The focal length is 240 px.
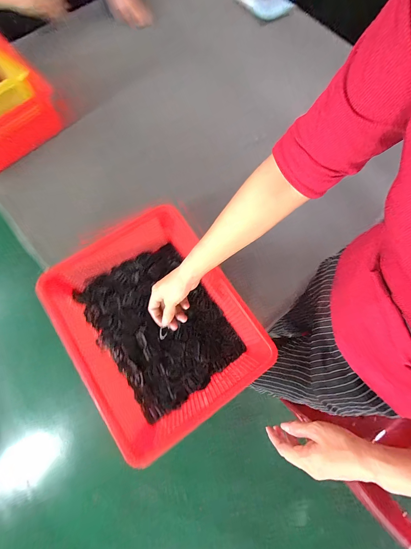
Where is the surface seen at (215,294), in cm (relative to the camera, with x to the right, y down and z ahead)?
(2.1, 4.4, 53.1)

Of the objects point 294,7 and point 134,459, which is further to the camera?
point 294,7

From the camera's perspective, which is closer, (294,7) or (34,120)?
(34,120)

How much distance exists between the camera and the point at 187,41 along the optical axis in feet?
2.86

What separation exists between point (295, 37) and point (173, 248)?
990mm

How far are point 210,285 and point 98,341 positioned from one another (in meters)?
0.26

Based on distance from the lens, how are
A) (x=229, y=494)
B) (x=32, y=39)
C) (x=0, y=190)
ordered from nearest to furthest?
(x=0, y=190) < (x=32, y=39) < (x=229, y=494)

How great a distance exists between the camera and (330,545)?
103.7cm

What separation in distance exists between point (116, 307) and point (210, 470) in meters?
1.17

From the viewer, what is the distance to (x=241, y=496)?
1119 millimetres

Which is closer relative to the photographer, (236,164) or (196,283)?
(196,283)

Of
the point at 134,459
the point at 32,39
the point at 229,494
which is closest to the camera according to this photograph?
the point at 134,459

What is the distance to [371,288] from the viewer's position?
12.64 inches

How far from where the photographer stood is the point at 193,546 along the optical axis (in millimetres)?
1028

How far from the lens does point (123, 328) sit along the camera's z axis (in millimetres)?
513

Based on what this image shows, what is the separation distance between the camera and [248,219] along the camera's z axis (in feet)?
1.14

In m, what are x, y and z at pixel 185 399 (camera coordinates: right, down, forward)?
(-0.039, 0.249, 0.485)

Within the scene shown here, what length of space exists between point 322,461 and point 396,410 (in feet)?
0.52

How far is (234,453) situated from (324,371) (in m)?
1.12

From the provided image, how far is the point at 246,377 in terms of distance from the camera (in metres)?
0.42

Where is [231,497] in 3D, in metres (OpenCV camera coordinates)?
(0.119, 1.031, 1.124)

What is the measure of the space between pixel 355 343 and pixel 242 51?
3.578 feet

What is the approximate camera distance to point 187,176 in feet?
2.72
